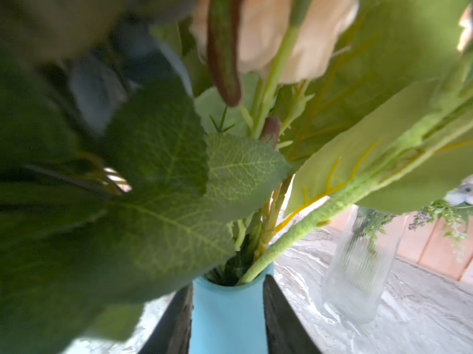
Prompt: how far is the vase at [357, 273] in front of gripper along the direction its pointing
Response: 14.8 cm

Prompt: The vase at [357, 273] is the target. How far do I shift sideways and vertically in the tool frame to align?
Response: Right by 21.1 cm / down by 18.6 cm

